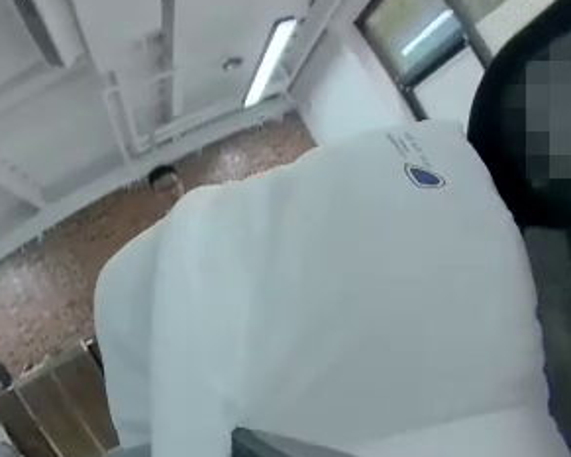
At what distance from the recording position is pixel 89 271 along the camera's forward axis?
286.2 centimetres

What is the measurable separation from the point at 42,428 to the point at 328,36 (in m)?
4.685

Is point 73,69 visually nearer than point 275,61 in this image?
Yes

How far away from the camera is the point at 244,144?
3804mm

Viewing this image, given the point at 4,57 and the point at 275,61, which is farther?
the point at 275,61

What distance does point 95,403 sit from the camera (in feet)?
5.775

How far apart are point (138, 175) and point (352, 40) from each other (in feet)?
8.982

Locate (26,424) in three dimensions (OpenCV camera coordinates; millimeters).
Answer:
(-2152, 1566, 1530)

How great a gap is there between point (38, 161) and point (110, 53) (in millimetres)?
1762

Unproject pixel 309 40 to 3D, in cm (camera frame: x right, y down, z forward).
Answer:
(30.4, -206.0, 314.0)

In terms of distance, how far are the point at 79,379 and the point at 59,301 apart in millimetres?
1348

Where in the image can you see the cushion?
(352, 295)

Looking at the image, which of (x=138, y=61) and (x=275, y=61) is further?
(x=275, y=61)

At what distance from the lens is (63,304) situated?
2.678 metres

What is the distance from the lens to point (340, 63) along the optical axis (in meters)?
3.182

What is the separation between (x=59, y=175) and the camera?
2.952 meters

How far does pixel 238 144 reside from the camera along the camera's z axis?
148.91 inches

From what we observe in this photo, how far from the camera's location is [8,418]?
1488 mm
